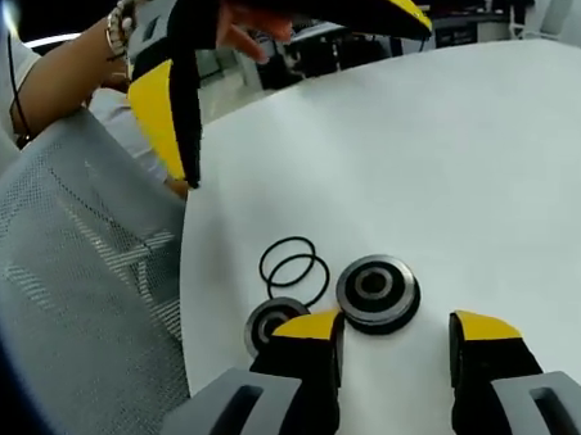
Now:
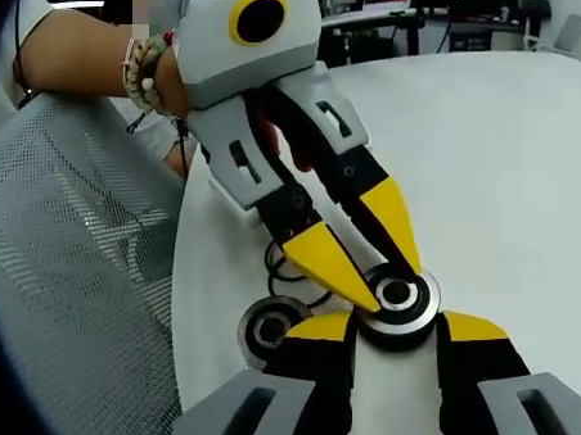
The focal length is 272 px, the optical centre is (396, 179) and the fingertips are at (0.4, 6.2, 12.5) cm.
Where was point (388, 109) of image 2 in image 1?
[377, 111]
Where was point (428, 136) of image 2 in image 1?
[413, 134]
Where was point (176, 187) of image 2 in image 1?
[178, 208]
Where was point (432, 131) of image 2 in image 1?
[416, 129]
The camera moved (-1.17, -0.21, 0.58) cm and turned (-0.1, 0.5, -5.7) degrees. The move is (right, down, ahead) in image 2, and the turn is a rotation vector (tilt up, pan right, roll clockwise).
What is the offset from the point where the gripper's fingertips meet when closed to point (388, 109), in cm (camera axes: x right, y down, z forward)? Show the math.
Match in image 1: (377, 111)
Lens distortion: small
Corrected for the turn = (377, 111) rotated by (0.1, -0.5, 5.7) degrees = (381, 109)
Parallax in x = 381 − 388 = -7 px, too small to triangulate
Depth ≈ 34.3 cm
Right of the camera ≈ -1.0 cm
Down from the camera ≈ -9.1 cm
From the fingertips = (right, down, depth) − fingertips = (-1.0, -9.1, 34.3) − (0.4, 6.2, 12.5) = (-1.4, -15.3, 21.8) cm
Between the fingers? no
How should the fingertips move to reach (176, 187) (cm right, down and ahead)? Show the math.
Match in image 1: (178, 208)
Lens distortion: too large to triangulate
Depth ≈ 22.6 cm
Right of the camera ≈ -24.0 cm
Down from the camera ≈ 0.9 cm
From the fingertips = (right, down, depth) − fingertips = (-24.0, 0.9, 22.6) − (0.4, 6.2, 12.5) = (-24.4, -5.3, 10.1) cm
Between the fingers? no
